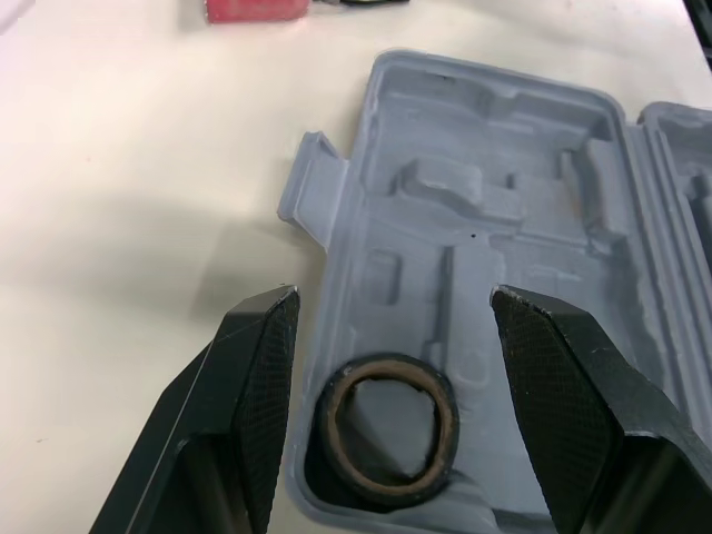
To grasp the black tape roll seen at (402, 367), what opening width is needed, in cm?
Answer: Roughly 4.1cm
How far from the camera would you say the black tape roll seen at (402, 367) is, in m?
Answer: Roughly 0.135m
